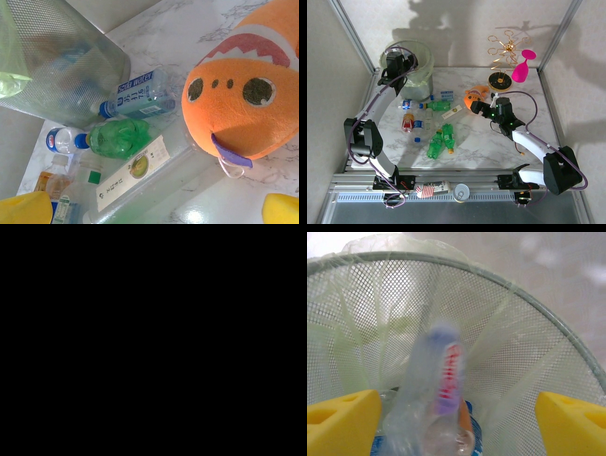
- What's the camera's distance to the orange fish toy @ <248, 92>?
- roughly 16.3 cm
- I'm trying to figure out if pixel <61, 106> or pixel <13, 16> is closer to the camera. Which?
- pixel <13, 16>
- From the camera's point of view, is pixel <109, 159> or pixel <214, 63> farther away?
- pixel <109, 159>
